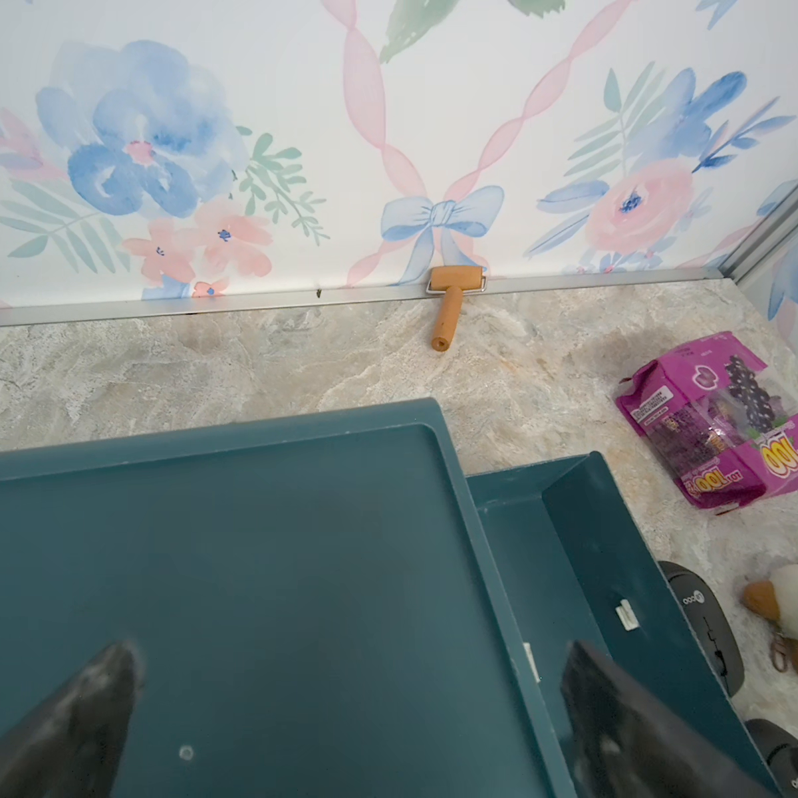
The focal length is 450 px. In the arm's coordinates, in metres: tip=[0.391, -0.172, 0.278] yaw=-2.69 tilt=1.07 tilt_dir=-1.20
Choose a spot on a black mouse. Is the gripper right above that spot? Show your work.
Black mouse: at (695, 596)
Spot straight below the gripper: (332, 678)
Gap right in the image ≈ 0.310 m
Gap up in the image ≈ 0.069 m
Image right, in the arm's axes = (cos(yaw), sin(yaw)) = (cos(-2.69), sin(-2.69)) = (-0.900, -0.436)
Image up, in the arm's axes = (-sin(yaw), cos(yaw)) = (0.436, -0.900)
Move = gap right × image right + gap up × image up = 0.310 × (-0.900, -0.436) + 0.069 × (0.436, -0.900) = (-0.249, -0.197) m
Goal = tip + move = (0.391, -0.172) + (-0.249, -0.197) = (0.142, -0.369) m
Length of the move = √((-0.249)² + (-0.197)²) = 0.318 m
Lined up (within 0.02 m)? 0.318 ≥ 0.02, so no
